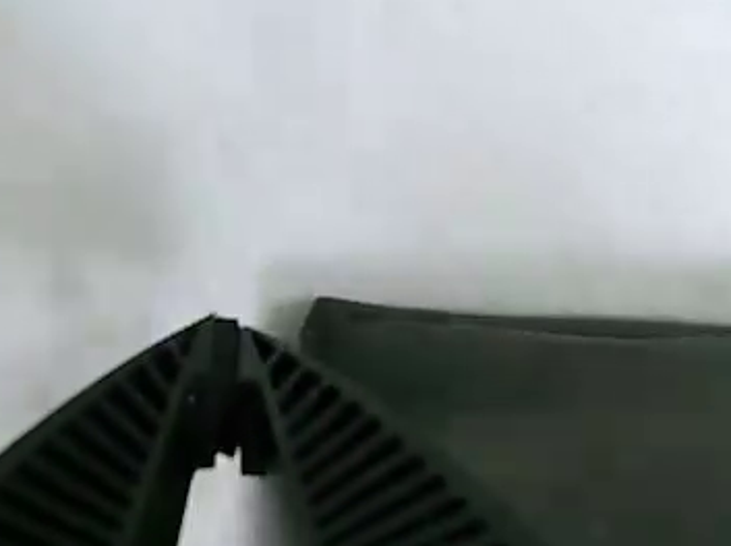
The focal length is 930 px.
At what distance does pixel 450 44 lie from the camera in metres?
0.139

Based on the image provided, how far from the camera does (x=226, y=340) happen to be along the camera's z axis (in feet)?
0.419

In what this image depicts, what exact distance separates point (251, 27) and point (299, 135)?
1.7 cm

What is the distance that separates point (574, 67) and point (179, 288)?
0.227 ft

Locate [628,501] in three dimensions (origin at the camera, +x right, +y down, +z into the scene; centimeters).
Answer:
(4.3, 3.8, 16.3)

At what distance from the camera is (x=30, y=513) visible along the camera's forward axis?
0.304 ft

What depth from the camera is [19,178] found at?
0.442 feet

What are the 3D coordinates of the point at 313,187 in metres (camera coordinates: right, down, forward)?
(-0.008, -0.013, 0.142)

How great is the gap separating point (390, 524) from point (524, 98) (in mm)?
75

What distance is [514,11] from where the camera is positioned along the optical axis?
0.457 feet

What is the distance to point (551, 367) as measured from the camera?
154mm

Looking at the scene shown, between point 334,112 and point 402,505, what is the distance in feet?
0.211

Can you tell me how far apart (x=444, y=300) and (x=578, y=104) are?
1.45 inches

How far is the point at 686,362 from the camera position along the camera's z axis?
0.157m

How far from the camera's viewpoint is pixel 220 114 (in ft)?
0.448

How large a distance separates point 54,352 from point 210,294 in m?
0.026

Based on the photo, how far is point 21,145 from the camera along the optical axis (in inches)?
5.24

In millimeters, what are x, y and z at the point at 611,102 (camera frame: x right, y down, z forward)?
(38, -26, 146)
